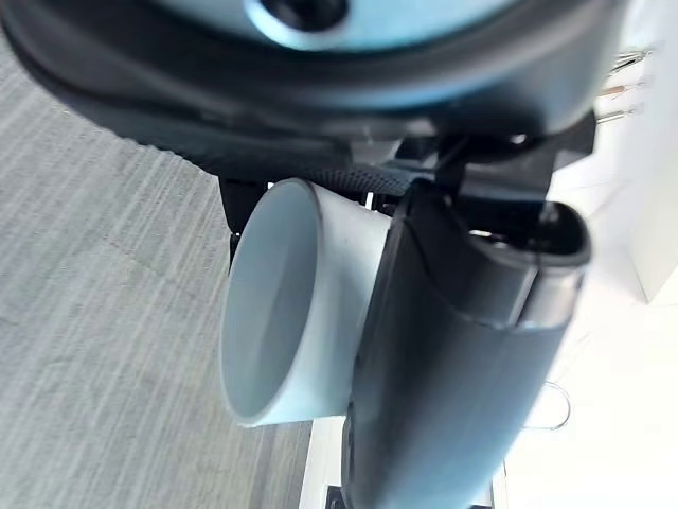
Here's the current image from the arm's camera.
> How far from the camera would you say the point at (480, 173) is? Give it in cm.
6.0cm, roughly.
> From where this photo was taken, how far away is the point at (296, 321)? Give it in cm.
Depth: 14.4cm.
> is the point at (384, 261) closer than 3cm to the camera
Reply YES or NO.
NO
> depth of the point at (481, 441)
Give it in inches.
Somewhere near 2.8in.
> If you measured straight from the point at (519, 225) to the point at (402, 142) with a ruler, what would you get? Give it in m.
Straight line: 0.029m.
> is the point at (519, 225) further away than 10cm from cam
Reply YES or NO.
NO
